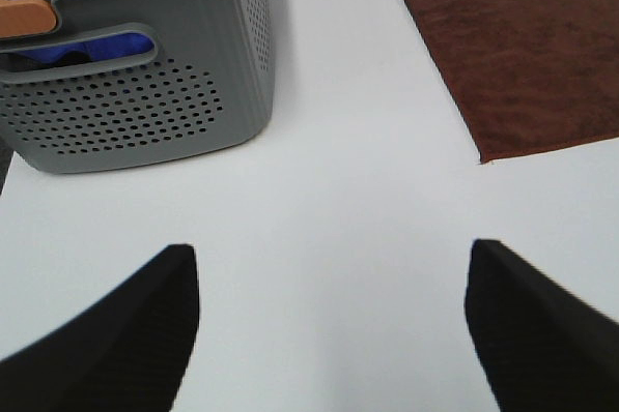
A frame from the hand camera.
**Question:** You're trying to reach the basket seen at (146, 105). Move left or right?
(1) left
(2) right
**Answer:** 1

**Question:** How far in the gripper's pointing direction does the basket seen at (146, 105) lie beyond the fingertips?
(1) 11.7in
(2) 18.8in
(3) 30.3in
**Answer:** 1

